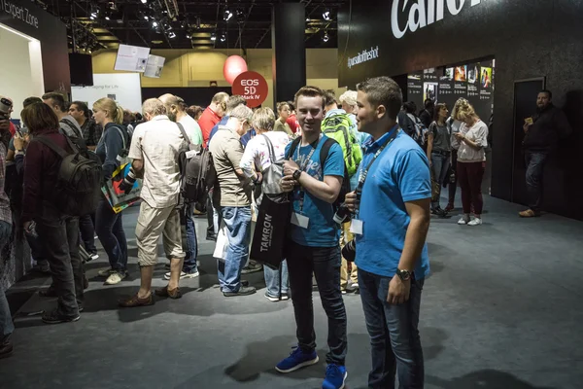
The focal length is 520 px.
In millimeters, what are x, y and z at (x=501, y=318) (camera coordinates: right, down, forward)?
(1470, 866, 3646)

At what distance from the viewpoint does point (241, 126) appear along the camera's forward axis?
4.22 metres

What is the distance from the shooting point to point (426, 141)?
750 cm

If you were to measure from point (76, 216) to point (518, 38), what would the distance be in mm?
6824

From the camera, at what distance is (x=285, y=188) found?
2596mm

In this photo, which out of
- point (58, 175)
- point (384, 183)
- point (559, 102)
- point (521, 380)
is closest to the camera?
point (384, 183)

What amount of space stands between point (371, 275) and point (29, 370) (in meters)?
2.18

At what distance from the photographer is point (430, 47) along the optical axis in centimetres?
995

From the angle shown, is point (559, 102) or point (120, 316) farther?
point (559, 102)

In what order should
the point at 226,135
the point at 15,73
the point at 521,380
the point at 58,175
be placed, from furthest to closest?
the point at 15,73 → the point at 226,135 → the point at 58,175 → the point at 521,380

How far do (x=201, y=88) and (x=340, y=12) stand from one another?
374 inches

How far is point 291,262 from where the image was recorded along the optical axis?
277 cm

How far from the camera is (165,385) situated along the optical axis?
281cm

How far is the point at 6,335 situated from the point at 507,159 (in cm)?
750

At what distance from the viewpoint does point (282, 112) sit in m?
7.61

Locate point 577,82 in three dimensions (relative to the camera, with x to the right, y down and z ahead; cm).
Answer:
(369, -145, 673)

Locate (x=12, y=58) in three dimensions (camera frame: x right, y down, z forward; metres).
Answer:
(-5.40, -2.62, 10.09)

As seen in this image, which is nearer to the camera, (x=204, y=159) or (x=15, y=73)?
(x=204, y=159)

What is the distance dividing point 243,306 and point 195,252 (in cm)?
114

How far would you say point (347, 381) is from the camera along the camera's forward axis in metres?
2.80

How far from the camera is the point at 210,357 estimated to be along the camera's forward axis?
3146 mm

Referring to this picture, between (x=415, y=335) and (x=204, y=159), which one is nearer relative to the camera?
(x=415, y=335)

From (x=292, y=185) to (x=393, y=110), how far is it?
68 centimetres
